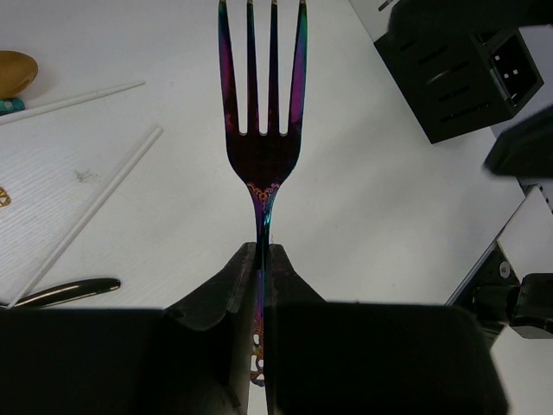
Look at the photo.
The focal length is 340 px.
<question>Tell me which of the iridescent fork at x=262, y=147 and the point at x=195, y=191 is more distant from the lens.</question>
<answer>the point at x=195, y=191</answer>
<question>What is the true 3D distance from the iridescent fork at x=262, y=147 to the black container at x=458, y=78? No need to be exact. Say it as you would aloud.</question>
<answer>four hundred fifty-six millimetres</answer>
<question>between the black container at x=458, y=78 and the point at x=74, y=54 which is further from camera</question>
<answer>the black container at x=458, y=78</answer>
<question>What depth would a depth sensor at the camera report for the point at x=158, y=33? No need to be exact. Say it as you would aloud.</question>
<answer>three hundred seventy-nine millimetres</answer>
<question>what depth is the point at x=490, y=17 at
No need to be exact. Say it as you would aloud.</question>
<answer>one hundred forty-seven millimetres</answer>
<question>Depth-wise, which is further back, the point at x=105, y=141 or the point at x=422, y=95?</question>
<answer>the point at x=422, y=95</answer>
